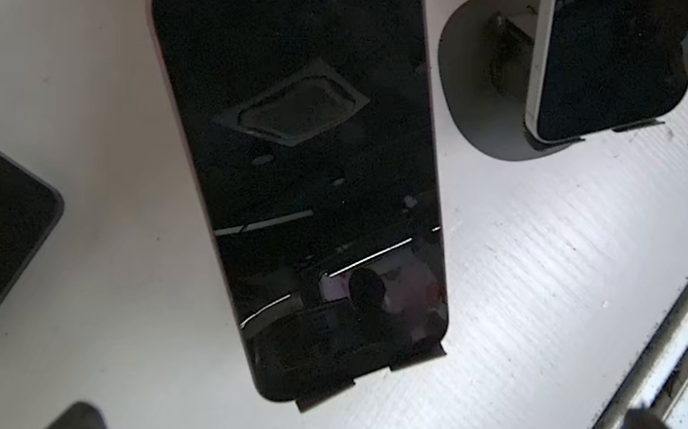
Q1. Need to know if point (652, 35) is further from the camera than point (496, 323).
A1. No.

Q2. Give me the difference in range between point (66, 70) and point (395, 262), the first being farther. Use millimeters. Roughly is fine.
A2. 63

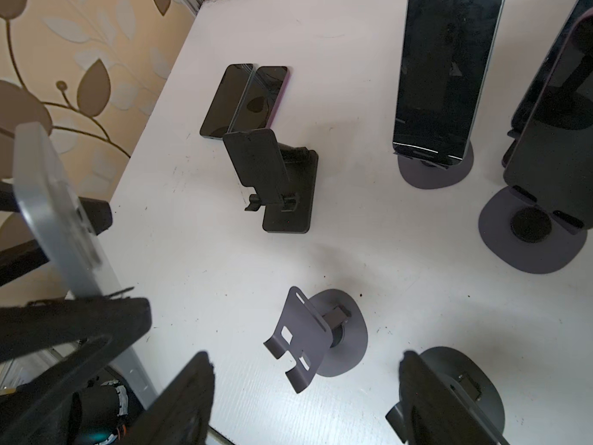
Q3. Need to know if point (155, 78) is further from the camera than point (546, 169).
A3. Yes.

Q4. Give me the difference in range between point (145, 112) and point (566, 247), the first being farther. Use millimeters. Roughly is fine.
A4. 408

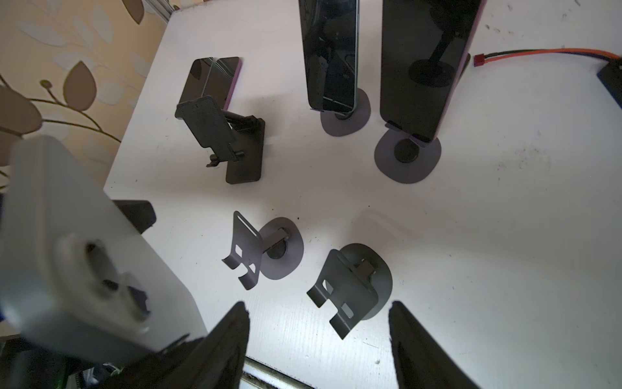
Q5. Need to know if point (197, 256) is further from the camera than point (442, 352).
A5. Yes.

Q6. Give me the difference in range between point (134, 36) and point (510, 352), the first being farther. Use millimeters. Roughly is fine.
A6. 383

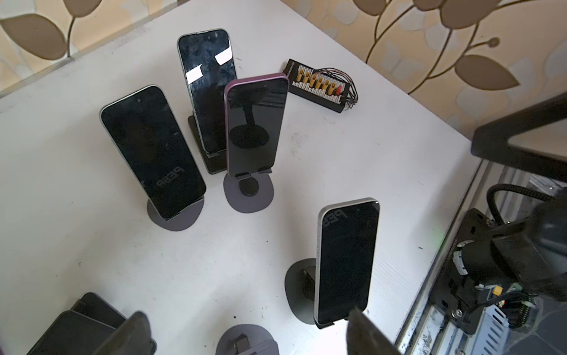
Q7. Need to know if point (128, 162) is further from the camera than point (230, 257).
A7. No.

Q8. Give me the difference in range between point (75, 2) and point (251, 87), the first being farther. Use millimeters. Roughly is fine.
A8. 152

